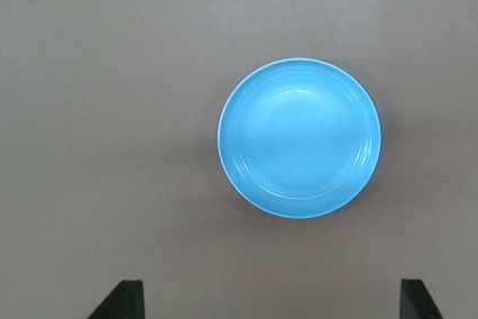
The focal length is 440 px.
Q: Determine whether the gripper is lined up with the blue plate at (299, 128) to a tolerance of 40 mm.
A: yes
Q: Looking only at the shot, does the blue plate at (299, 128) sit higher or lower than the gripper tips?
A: higher
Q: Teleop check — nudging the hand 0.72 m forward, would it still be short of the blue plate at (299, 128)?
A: no
